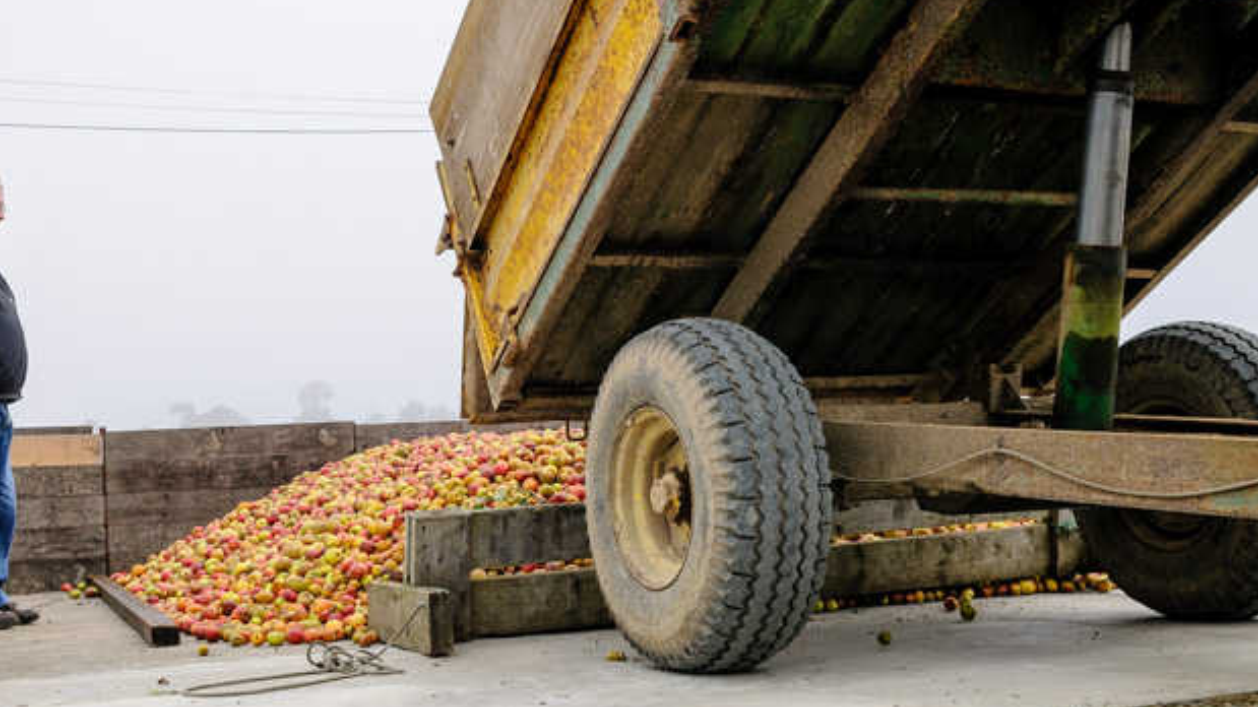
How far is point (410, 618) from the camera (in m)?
4.89
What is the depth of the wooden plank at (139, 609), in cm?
575.2
